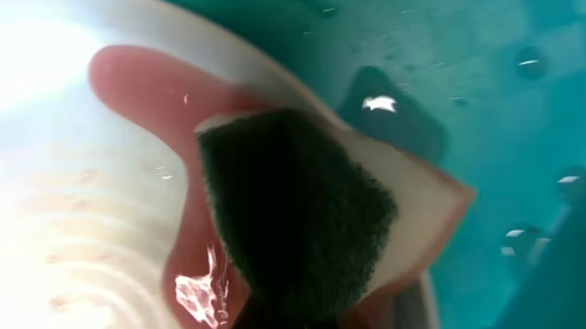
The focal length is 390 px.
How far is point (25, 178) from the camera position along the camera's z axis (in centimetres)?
9.7

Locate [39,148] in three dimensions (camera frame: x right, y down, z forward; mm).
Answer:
(-65, -4, 96)

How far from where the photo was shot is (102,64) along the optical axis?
93mm

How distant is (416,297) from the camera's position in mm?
107

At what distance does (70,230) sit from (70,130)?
0.088ft

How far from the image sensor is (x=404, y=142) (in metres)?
0.101

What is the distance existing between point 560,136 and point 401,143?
42 millimetres

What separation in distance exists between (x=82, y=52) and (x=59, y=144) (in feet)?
0.079

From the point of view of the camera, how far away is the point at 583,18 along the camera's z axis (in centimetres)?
9.6

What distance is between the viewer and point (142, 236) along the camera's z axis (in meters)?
0.101

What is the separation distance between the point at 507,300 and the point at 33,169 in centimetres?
13.4

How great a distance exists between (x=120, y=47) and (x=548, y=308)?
132 millimetres

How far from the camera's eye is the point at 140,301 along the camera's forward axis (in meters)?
0.105

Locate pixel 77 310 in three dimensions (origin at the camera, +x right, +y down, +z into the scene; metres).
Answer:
(-0.060, 0.041, 0.105)

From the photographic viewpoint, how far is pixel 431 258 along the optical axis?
0.106 meters

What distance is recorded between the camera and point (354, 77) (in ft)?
0.320

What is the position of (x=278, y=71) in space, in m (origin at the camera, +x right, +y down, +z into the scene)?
(-0.004, -0.023, 0.096)
